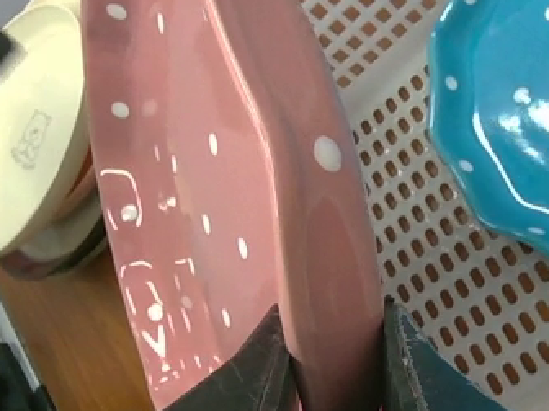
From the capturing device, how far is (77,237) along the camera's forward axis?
0.483m

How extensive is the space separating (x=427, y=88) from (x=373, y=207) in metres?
0.071

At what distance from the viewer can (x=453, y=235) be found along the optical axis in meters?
0.315

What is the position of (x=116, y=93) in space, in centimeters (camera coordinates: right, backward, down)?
(-5.7, -24.5, -4.1)

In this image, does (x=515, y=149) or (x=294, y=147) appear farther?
(x=515, y=149)

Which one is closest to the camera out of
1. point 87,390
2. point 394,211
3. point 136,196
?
point 136,196

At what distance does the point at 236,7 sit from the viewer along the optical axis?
118mm

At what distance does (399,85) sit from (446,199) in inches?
2.94

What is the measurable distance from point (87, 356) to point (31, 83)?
215 mm

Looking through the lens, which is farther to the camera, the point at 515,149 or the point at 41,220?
the point at 41,220

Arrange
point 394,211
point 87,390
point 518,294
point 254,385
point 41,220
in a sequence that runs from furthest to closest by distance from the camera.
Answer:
point 87,390 > point 41,220 > point 394,211 > point 518,294 > point 254,385

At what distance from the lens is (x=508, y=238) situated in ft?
0.969

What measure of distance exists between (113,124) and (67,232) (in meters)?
0.259

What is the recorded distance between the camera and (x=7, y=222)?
49.9 cm

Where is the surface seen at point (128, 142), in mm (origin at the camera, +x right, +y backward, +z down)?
(-54, -248, -23)

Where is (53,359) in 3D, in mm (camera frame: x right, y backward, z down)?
(-175, -528, 124)

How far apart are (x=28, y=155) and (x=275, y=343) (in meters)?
0.433

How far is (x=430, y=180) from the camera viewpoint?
331 millimetres

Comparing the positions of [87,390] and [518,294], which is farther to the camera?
[87,390]

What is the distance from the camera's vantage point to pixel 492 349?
288 millimetres

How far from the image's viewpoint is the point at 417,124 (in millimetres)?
344

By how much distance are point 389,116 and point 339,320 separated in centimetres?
25.9

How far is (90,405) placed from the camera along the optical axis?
48.5 centimetres
